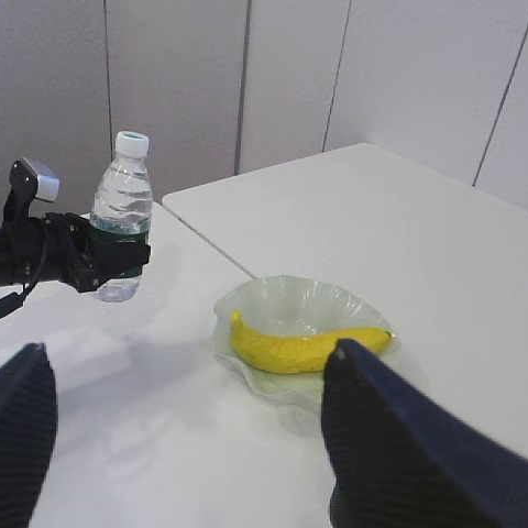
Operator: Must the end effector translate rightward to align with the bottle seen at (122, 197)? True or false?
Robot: False
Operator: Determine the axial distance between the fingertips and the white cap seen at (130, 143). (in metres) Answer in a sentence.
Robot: To be level with the white cap seen at (130, 143), the gripper must still advance 0.417 m.
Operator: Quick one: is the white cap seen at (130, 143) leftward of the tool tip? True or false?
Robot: True
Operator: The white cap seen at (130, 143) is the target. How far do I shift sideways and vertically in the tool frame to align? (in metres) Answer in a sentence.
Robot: The alignment correction needed for the white cap seen at (130, 143) in gripper coordinates is 0.048 m left and 0.055 m down.
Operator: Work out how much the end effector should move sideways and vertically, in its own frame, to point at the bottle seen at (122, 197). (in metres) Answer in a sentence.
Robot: The in-plane displacement from the gripper axis to the bottle seen at (122, 197) amounts to 0.056 m left and 0.104 m down.
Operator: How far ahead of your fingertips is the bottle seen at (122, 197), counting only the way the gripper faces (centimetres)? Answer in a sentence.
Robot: To be level with the bottle seen at (122, 197), the gripper must still advance 39.8 cm.
